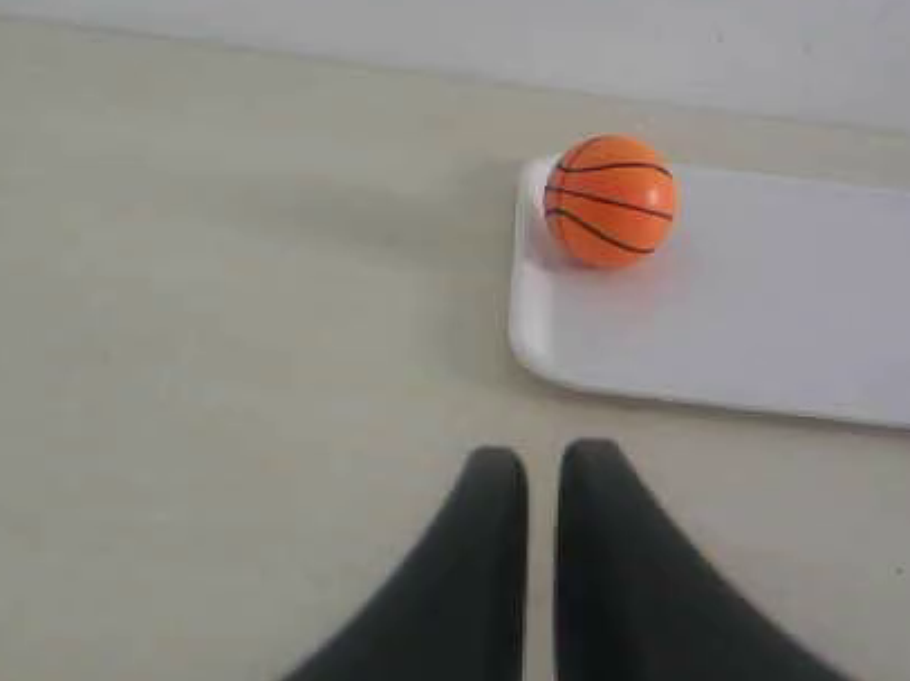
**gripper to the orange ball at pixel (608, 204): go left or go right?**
right

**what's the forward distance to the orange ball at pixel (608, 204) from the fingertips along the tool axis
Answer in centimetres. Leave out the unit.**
35.9

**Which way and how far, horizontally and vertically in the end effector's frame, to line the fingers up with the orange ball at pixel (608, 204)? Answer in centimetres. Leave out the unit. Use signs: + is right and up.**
(2.7, -6.6)

